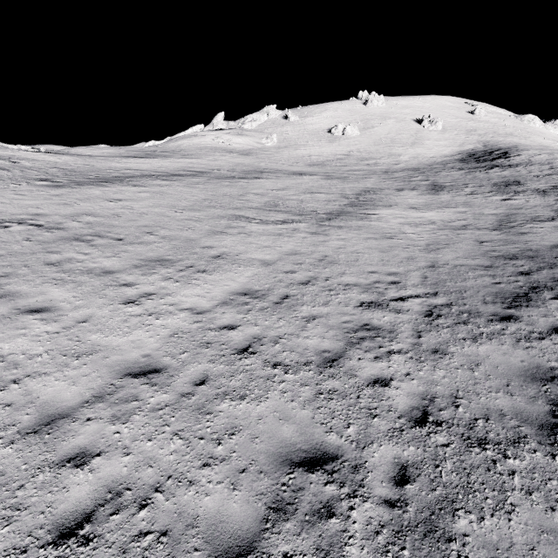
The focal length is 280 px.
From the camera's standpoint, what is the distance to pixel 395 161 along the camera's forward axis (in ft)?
179

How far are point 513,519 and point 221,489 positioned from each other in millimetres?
4196

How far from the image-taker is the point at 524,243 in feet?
46.2

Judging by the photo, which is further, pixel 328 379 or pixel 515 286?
pixel 515 286

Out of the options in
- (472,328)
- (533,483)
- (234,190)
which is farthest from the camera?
(234,190)

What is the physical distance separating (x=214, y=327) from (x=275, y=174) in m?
29.7

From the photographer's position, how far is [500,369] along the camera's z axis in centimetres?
652

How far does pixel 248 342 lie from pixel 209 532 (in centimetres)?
397

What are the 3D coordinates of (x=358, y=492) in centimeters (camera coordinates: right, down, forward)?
(122, 326, 427)

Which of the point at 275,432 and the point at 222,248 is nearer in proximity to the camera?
the point at 275,432

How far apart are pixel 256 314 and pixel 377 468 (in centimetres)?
497

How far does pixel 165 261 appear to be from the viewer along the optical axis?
1116cm

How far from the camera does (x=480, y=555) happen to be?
3.59 metres

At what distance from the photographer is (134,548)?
11.9 ft

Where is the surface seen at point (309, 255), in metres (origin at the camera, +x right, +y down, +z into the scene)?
(1.37, -1.05, 12.69)

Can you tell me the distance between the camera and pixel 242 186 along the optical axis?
25375mm

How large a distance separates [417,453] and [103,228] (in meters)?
14.9

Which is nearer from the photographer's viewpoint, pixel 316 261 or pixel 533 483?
pixel 533 483

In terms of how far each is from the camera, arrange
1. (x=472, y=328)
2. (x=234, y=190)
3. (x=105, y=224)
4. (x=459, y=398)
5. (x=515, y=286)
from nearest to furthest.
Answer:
(x=459, y=398) < (x=472, y=328) < (x=515, y=286) < (x=105, y=224) < (x=234, y=190)

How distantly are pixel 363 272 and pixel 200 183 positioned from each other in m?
18.9

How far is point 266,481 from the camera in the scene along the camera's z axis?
14.3 feet

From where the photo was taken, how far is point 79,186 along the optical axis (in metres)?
20.5

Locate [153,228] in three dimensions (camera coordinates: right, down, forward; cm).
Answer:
(-634, -252, 1403)
